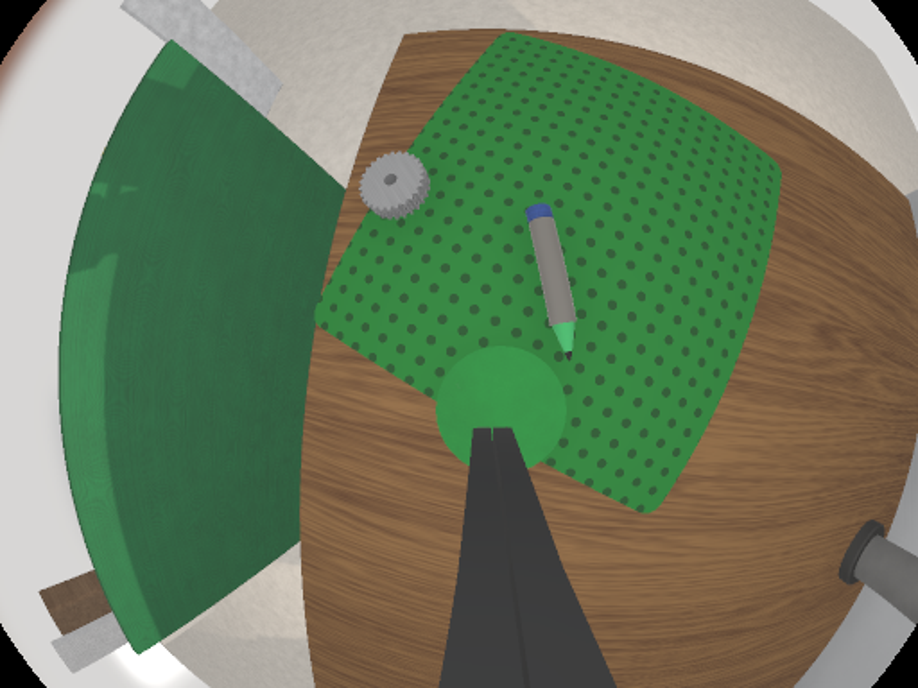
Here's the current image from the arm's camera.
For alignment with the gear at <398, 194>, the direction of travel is left.
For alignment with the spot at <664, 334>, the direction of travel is right.
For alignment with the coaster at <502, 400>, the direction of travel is right.
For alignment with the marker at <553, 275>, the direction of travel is right.
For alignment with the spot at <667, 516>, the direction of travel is right.
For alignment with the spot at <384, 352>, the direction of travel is left.
